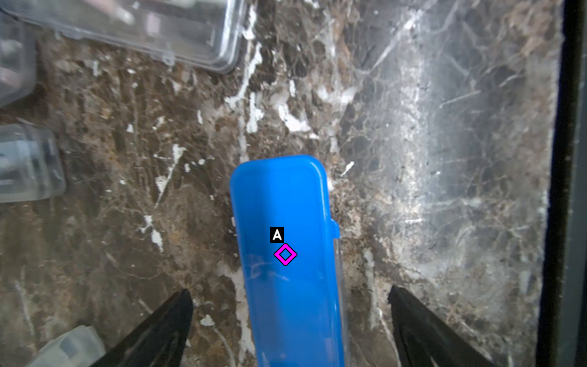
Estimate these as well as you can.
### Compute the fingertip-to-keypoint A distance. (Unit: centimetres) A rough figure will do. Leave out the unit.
2

